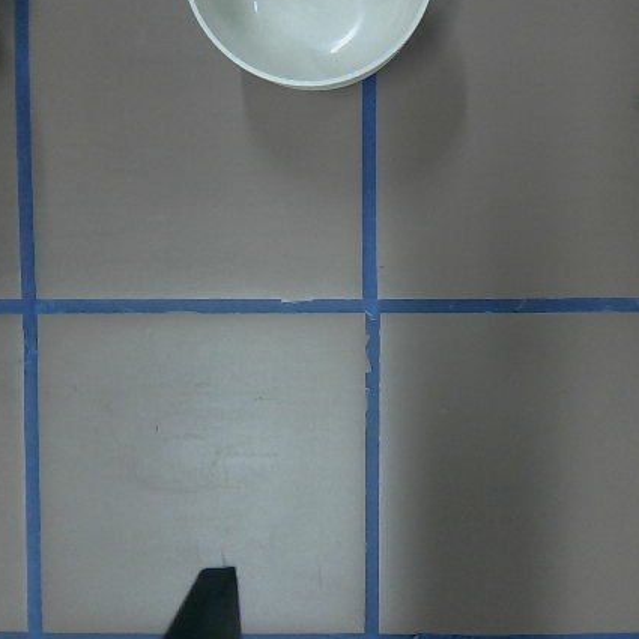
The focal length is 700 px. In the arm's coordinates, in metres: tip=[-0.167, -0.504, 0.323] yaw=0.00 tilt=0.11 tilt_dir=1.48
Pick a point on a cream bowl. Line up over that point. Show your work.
Cream bowl: pixel (308, 18)
Spot straight below the gripper: (411, 410)
Gap right in the picture ~ -0.065 m
Gap up in the picture ~ 0.269 m
Picture right, in the arm's axes = (cos(yaw), sin(yaw)) = (cos(0.00), sin(0.00)) = (1.000, 0.000)
Picture up, in the arm's axes = (-sin(yaw), cos(yaw)) = (0.000, 1.000)
Move = gap right * picture right + gap up * picture up = -0.065 * (1.000, 0.000) + 0.269 * (0.000, 1.000) = (-0.065, 0.269) m
Goal = tip + move = (-0.167, -0.504) + (-0.065, 0.269) = (-0.232, -0.235) m
Distance to move = sqrt((-0.065)**2 + 0.269**2) = 0.277 m
Lined up before moving (within 0.02 m)? 0.277 >= 0.02, so no
